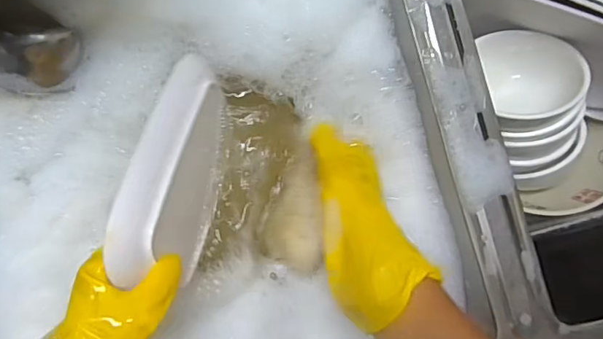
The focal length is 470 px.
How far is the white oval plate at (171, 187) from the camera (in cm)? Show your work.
Edges: (202, 57), (123, 290)
Real span ≈ 21.6 cm
Span in the image = √((202 − 123)² + (290 − 57)²) = 246 px
Depth = focal length × real span ÷ span in the image = 470 × 21.6 ÷ 246 = 41.3 cm
